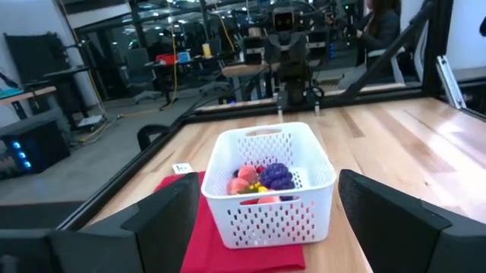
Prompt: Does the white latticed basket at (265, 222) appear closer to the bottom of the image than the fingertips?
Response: yes

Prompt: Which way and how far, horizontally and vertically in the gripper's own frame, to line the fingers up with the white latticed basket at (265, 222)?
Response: 12mm right, then 131mm down

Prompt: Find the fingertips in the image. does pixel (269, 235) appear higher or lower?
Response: lower

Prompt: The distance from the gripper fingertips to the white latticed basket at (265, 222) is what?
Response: 189mm

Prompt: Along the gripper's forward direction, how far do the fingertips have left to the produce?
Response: 240mm

